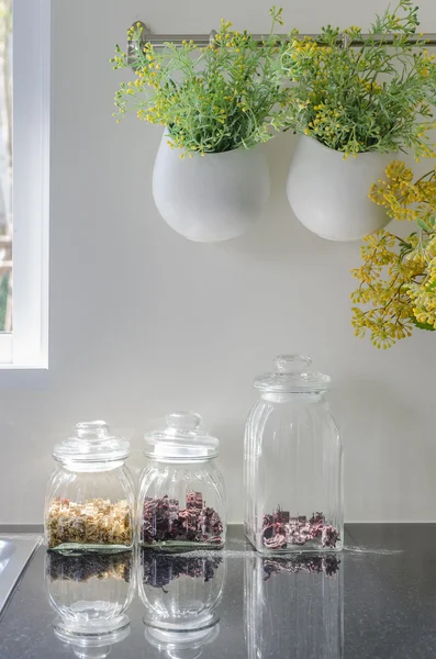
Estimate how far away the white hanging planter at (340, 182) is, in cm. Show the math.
Edges: (292, 157), (394, 157)
Actual span ~ 16.4 cm
Span in pixels = 394 - 292 = 102 px
Focal length ~ 800 px
Distance = focal length * actual span / span in pixels = 800 * 16.4 / 102 = 128.6 cm
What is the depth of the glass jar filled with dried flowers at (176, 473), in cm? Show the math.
Edges: (183, 412), (182, 549)
Actual span ~ 22.3 cm
Span in pixels = sqrt((183 - 182)**2 + (549 - 412)**2) = 137 px
Distance = focal length * actual span / span in pixels = 800 * 22.3 / 137 = 130.2 cm
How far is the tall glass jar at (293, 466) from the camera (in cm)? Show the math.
Edges: (289, 354), (294, 552)
Actual span ~ 33.1 cm
Span in pixels = sqrt((294 - 289)**2 + (552 - 354)**2) = 198 px
Distance = focal length * actual span / span in pixels = 800 * 33.1 / 198 = 133.7 cm
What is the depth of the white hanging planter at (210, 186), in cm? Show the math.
Edges: (151, 186), (270, 186)
Actual span ~ 19.1 cm
Span in pixels = 270 - 151 = 119 px
Distance = focal length * actual span / span in pixels = 800 * 19.1 / 119 = 128.4 cm
